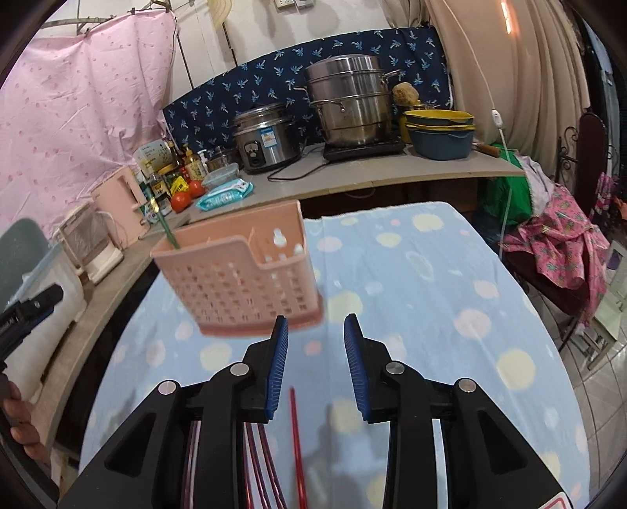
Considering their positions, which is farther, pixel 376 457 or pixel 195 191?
pixel 195 191

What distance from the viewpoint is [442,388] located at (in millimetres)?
68

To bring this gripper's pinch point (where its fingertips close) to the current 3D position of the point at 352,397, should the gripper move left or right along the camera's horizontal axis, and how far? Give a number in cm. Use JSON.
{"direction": "right", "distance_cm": 3.6}

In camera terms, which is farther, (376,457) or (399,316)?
(399,316)

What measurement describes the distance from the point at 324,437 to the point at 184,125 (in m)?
1.43

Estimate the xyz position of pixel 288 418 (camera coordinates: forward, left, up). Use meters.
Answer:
(0.210, 0.027, -0.158)

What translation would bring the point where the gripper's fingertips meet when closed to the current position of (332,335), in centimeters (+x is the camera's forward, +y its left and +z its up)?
(15.4, -2.0, -5.0)

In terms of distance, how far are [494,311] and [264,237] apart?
308 millimetres

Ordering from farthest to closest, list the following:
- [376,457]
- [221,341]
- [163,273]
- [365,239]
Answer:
[365,239], [221,341], [163,273], [376,457]

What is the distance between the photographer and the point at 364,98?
0.63m

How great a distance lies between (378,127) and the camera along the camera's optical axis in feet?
2.31

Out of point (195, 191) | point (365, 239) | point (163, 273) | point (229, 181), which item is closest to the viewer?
point (163, 273)

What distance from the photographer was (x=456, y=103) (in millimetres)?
743

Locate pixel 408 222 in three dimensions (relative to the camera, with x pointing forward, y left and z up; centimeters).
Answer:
(44.2, -18.0, 7.9)

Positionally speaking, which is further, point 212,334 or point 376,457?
point 212,334

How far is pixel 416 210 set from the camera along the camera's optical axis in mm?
472

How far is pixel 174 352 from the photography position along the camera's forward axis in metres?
0.30

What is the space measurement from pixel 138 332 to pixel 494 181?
1.08 metres

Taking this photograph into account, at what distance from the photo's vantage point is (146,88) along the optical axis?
0.74 metres

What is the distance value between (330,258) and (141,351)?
0.37m

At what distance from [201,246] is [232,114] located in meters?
1.09

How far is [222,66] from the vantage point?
2.921 feet

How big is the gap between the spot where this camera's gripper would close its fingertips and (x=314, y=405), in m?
0.14

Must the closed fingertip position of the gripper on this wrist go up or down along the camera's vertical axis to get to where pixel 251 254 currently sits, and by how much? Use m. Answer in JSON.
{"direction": "up", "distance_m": 0.045}

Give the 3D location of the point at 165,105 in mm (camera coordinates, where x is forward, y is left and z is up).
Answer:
(956, 845, 893)

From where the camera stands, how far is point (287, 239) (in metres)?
0.30

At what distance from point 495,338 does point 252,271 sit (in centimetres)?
28.6
